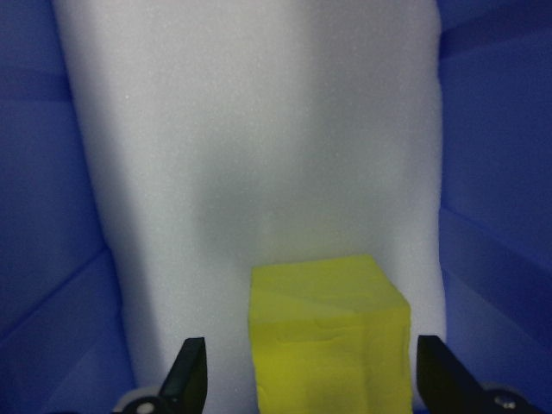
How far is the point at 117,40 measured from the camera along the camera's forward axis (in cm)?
18.0

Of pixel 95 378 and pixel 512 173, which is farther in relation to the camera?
pixel 95 378

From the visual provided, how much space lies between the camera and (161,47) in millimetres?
182

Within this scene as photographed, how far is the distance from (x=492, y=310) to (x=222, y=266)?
0.416 feet

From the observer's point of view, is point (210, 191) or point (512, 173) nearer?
point (512, 173)

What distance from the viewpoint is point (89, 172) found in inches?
7.65

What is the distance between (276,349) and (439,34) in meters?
0.156

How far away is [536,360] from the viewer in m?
0.147

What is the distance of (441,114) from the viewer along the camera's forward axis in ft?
0.628

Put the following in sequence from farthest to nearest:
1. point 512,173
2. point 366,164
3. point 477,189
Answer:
1. point 366,164
2. point 477,189
3. point 512,173

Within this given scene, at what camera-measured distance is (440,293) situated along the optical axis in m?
0.213

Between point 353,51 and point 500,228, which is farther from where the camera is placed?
point 353,51

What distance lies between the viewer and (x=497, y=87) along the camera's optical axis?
0.488 ft

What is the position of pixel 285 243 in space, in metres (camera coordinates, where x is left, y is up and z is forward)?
(-0.003, -0.019, 0.205)

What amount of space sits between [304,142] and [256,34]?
5.4 cm

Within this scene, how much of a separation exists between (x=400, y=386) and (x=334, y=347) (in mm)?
31

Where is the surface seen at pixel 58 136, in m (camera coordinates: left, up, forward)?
(0.098, 0.031, 0.176)

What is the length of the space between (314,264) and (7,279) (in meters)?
0.130

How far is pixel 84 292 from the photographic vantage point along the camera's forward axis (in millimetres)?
177

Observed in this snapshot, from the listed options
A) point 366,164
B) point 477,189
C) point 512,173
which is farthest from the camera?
point 366,164

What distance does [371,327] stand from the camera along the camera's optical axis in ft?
0.497

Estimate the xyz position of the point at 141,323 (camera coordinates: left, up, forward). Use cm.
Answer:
(7.4, -6.2, 21.2)

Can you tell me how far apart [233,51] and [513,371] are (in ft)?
0.597
